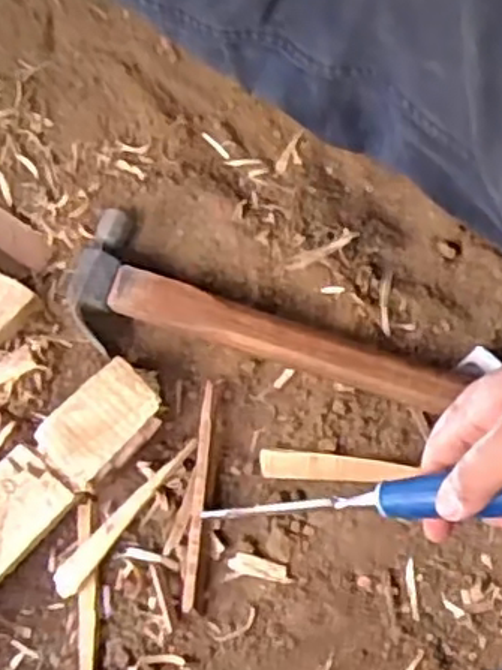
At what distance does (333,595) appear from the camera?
0.509m

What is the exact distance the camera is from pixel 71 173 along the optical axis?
0.618 meters

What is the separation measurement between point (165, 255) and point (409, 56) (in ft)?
0.728

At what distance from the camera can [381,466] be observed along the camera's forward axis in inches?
20.52

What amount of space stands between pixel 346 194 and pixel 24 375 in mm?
248

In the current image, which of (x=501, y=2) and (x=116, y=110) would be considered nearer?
(x=501, y=2)

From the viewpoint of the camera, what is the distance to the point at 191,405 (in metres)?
0.562

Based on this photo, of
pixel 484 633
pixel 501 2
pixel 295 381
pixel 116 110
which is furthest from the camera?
pixel 116 110

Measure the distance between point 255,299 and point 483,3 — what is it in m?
0.244

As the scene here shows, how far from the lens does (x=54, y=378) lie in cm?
57.8

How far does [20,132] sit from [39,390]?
19.1cm

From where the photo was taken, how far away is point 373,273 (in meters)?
0.573

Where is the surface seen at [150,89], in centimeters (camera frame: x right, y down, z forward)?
(-7.2, -17.6, 62.6)

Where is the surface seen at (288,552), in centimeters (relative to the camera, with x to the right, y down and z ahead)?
(2.2, 12.8, 51.7)

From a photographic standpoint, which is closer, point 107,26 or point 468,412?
point 468,412

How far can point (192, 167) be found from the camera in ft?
1.981

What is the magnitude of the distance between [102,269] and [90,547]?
0.174 meters

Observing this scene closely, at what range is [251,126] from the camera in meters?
0.615

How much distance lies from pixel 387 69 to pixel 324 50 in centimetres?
3.6

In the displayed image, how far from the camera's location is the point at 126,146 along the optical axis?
2.032ft

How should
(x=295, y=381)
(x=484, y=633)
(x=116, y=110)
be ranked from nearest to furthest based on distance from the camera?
(x=484, y=633) → (x=295, y=381) → (x=116, y=110)

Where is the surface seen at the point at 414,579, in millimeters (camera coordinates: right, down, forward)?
(95, 142, 511)

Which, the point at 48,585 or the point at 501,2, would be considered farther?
the point at 48,585
